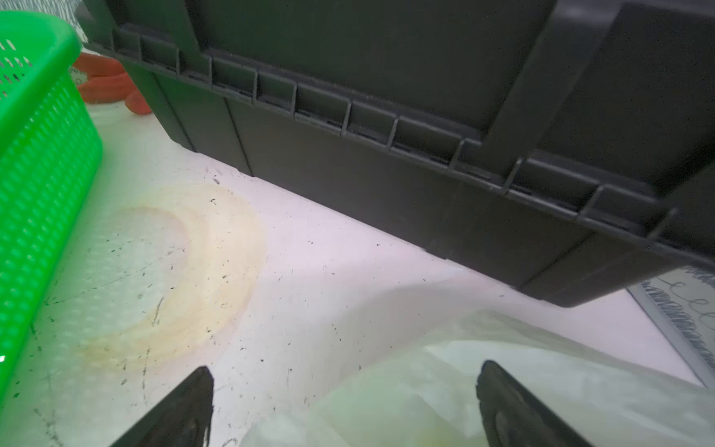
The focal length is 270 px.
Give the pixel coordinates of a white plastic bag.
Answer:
(398, 407)

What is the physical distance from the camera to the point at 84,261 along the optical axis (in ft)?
0.642

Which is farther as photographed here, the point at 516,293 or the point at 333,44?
the point at 516,293

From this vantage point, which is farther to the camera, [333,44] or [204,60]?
[204,60]

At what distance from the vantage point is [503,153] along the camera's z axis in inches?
5.27

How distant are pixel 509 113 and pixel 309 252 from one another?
158mm

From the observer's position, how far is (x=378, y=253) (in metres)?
0.226

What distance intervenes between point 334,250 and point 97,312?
0.170m

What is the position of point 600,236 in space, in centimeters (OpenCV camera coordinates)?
(12.1, 0.6, 14.4)

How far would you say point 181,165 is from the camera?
25.5 centimetres

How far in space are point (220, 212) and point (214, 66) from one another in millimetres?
112

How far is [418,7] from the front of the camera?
0.110 meters

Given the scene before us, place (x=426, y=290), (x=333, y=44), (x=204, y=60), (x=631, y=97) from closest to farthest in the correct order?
(x=631, y=97) < (x=333, y=44) < (x=204, y=60) < (x=426, y=290)

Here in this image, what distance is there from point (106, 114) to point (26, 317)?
22.1cm

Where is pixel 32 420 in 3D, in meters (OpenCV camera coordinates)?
(-0.183, 0.103, 0.142)

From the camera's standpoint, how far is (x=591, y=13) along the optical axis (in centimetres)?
9.3

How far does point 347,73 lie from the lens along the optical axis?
14.0 centimetres

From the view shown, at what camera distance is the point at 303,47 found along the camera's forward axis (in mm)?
140
